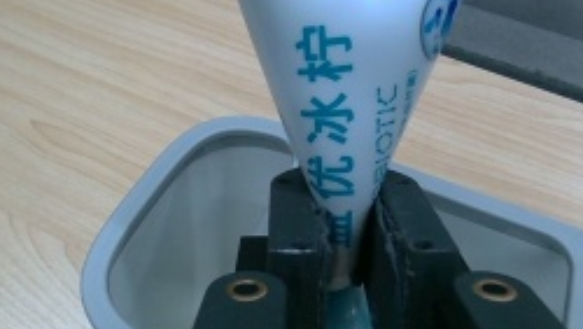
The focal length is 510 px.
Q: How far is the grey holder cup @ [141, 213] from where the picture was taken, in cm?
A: Maybe 13.4 cm.
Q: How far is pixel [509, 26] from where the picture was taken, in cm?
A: Maybe 138.9 cm.
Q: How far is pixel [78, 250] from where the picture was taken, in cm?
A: Maybe 24.4 cm.
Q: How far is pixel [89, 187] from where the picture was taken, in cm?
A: Maybe 26.9 cm.
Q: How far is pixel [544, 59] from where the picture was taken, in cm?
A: Maybe 130.7 cm.
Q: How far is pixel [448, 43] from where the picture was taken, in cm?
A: Maybe 132.6 cm.
